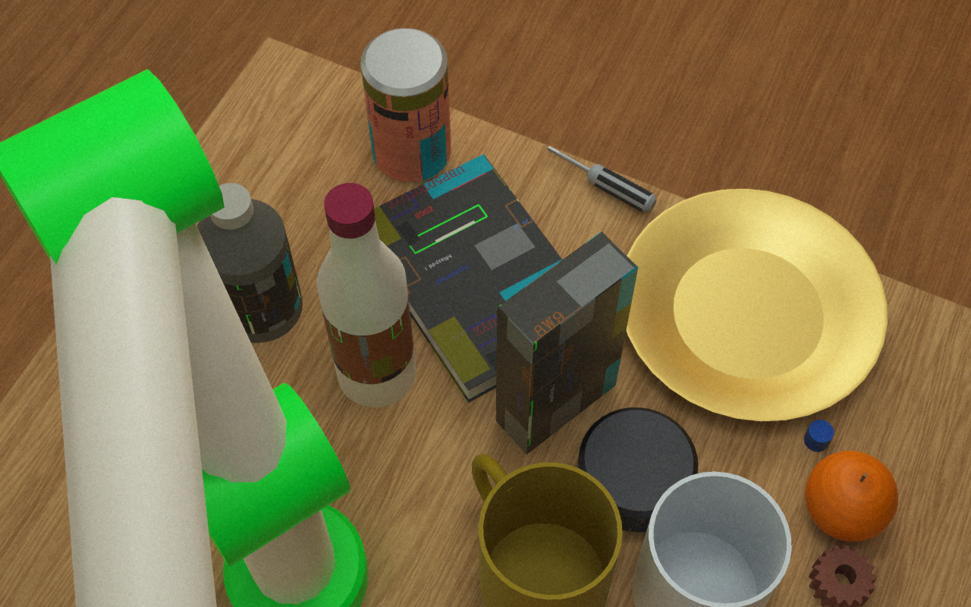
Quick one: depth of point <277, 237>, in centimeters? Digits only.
94.1
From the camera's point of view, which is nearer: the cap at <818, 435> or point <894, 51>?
cap at <818, 435>
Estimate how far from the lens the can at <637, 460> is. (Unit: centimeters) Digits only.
93.6
